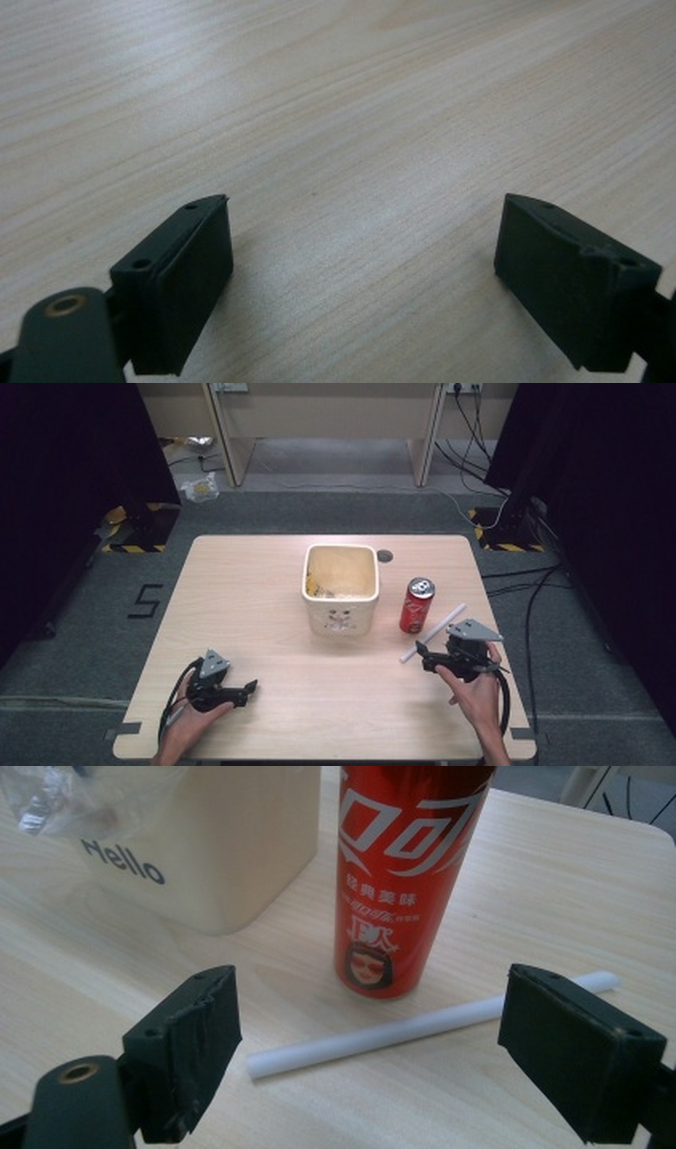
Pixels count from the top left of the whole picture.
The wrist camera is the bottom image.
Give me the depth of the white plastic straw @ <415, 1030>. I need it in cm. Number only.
19.4
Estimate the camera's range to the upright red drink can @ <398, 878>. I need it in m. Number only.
0.139
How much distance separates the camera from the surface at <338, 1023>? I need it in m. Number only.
0.201
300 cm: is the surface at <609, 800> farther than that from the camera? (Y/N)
N
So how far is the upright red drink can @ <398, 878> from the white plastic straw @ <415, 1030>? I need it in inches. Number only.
3.6
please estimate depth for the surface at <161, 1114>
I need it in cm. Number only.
6.5
